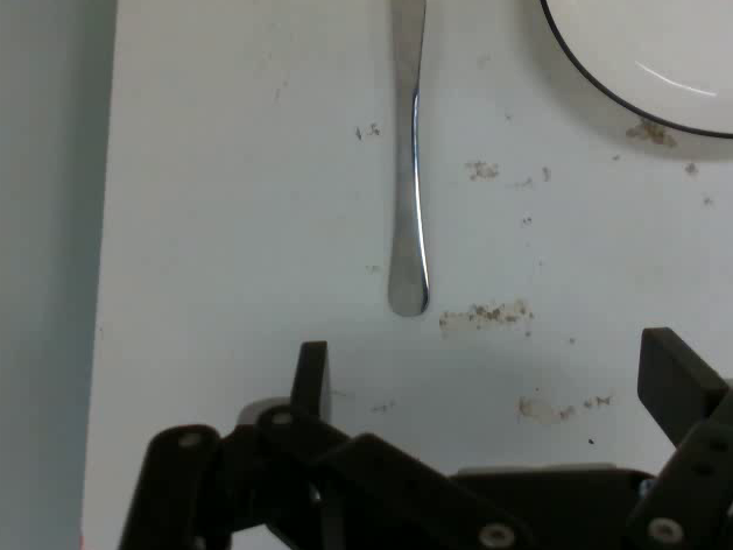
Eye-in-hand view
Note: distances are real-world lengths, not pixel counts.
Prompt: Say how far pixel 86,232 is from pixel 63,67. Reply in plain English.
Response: They're about 13.4 cm apart.

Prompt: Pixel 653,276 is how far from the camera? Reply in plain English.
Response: Its depth is about 31.5 cm.

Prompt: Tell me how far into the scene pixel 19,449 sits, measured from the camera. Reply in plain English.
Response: Pixel 19,449 sits about 52.4 cm away.

